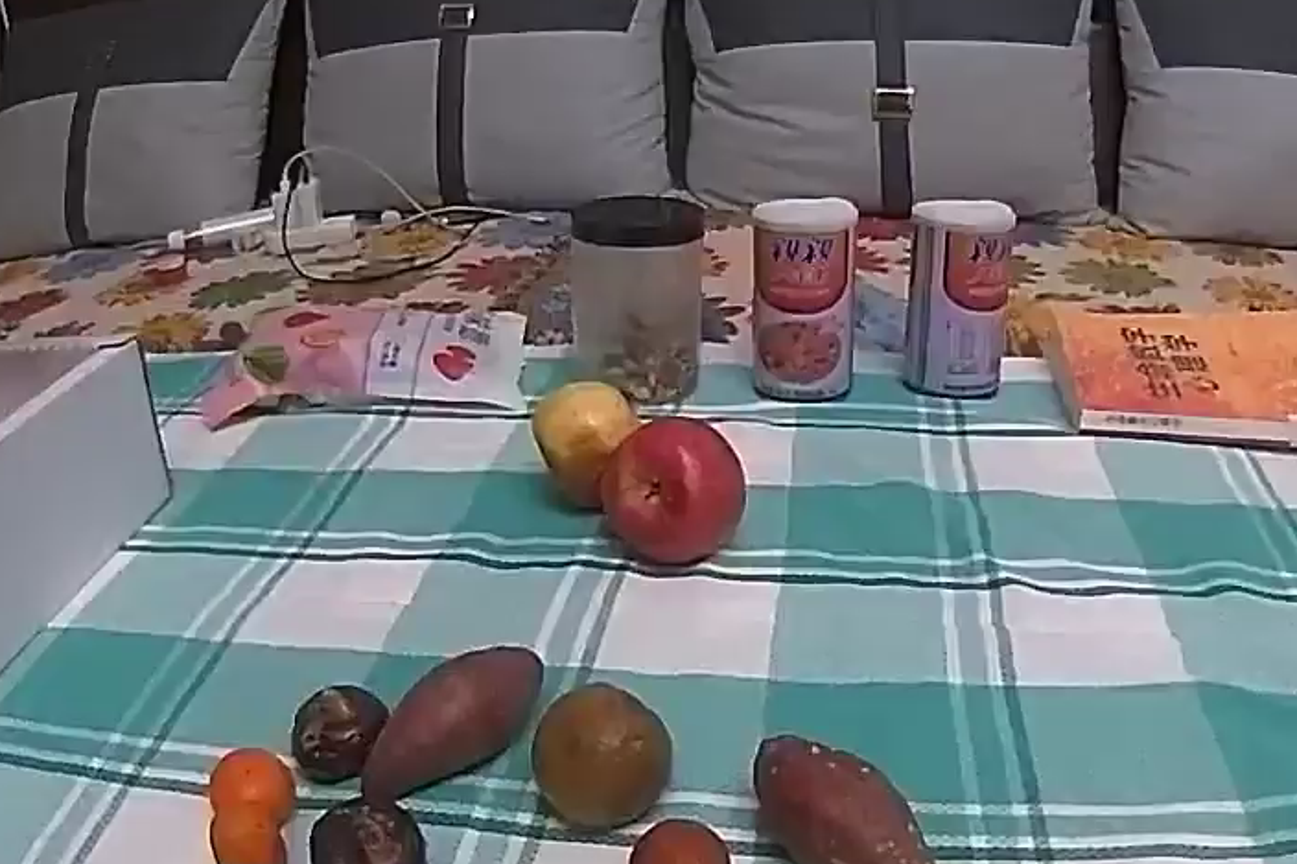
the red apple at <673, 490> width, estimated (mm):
68
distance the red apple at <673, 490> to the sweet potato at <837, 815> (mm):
211
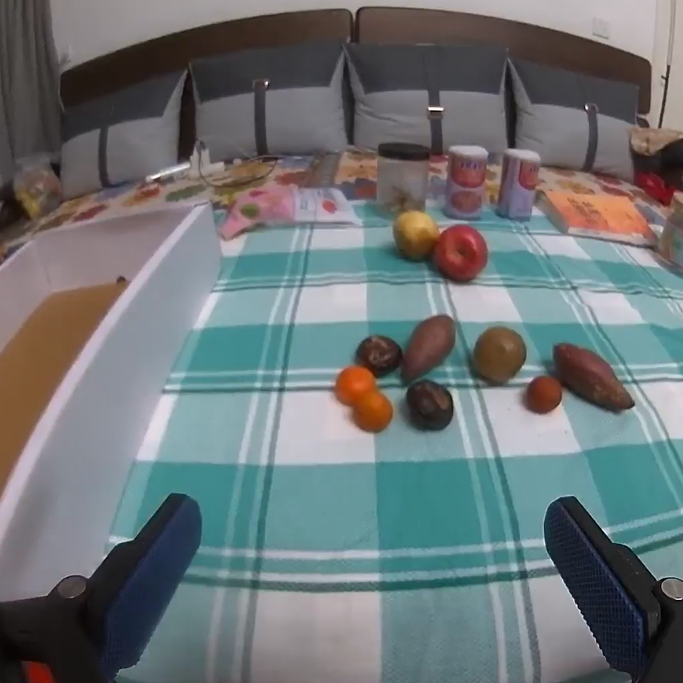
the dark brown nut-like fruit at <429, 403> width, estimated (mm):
36
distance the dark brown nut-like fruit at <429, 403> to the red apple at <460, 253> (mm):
240
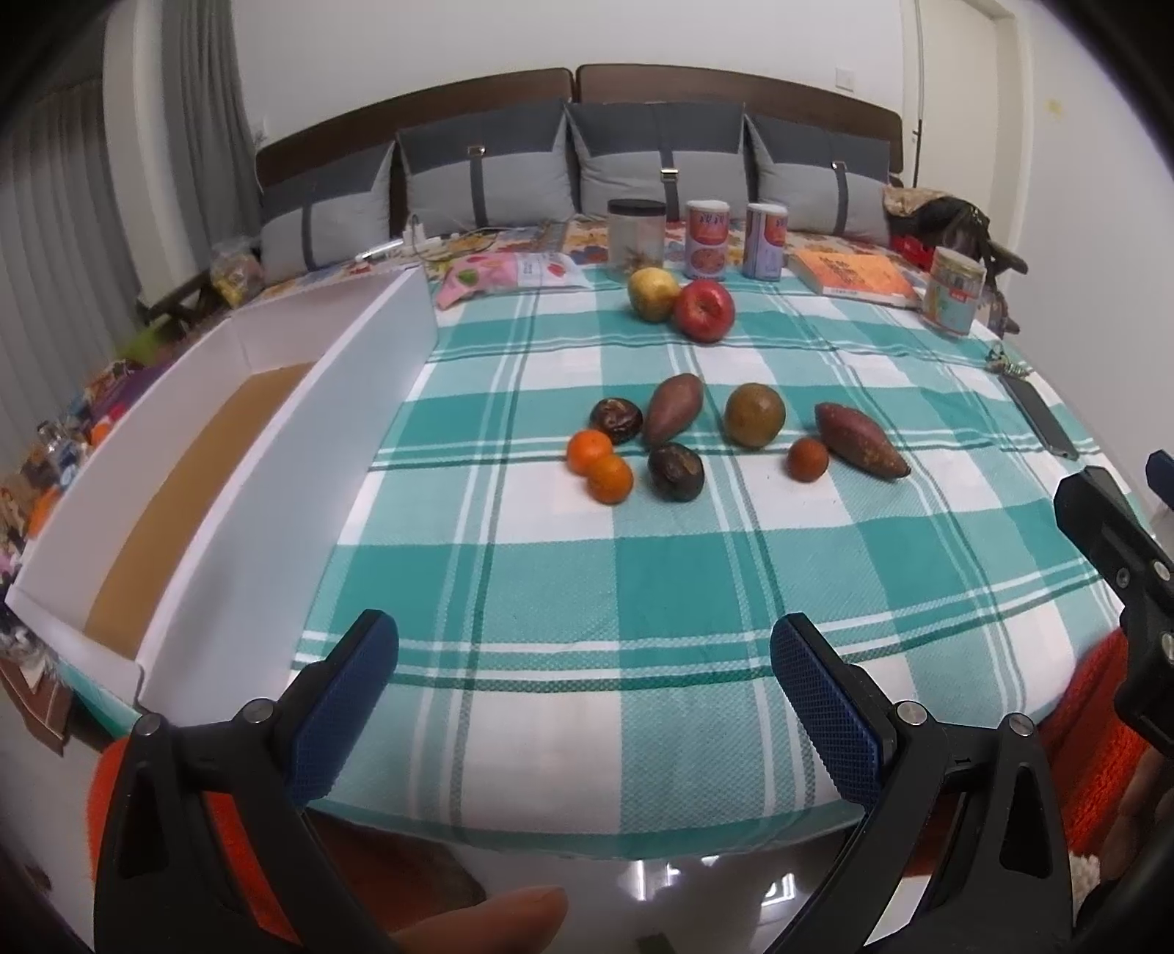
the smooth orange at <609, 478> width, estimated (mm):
31
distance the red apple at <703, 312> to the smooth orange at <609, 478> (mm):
254
